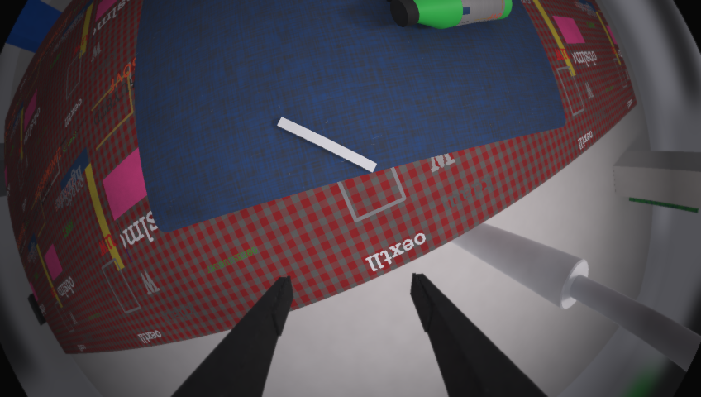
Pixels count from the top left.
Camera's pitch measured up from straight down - 8 deg
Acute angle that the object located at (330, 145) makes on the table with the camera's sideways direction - 27 deg
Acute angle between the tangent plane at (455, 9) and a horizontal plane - 46 deg
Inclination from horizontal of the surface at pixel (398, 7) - 89 deg
